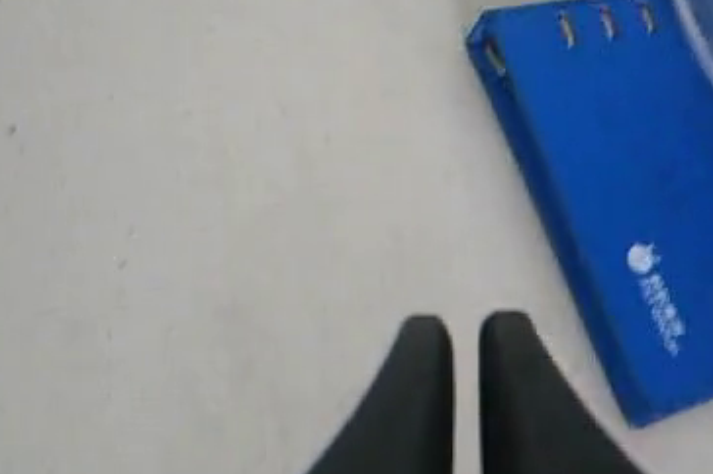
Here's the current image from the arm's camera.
Query: Is the target, the blue binder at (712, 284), left or right of where the fingers are? Answer in a sentence.
Result: Relative to the gripper, the blue binder is on the right.
Query: Would the hand remain short of the blue binder following a 12 cm forward move along its axis?
Result: Yes
